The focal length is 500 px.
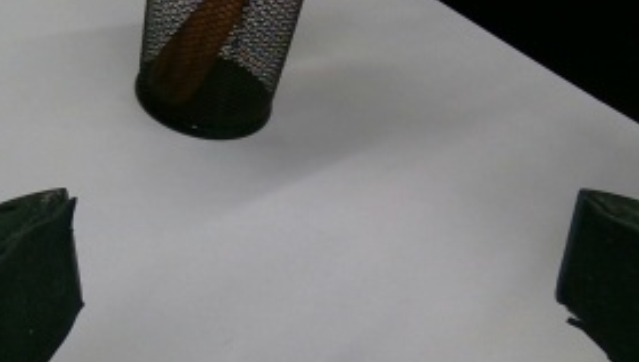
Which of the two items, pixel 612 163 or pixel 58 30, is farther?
pixel 612 163

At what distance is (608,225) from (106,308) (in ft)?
0.557

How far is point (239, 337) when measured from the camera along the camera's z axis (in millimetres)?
194

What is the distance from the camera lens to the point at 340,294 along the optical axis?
0.228 m

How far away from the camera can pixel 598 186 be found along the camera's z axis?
38.3 cm

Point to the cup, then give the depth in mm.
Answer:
[216, 40], 242 mm

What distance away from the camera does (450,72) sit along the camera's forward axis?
1.479ft

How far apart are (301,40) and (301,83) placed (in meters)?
0.067

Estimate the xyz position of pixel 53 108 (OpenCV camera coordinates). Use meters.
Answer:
(-0.142, -0.039, 0.257)

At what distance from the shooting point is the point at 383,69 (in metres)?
0.412

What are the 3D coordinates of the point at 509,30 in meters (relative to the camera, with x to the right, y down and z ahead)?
(0.230, -0.182, 0.632)

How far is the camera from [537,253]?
0.982ft

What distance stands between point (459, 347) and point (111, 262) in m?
0.159

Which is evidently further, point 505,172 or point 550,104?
point 550,104

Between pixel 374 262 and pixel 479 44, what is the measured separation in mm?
355

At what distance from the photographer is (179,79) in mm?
259

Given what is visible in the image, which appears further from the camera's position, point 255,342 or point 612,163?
point 612,163

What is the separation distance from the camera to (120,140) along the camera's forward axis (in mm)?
255
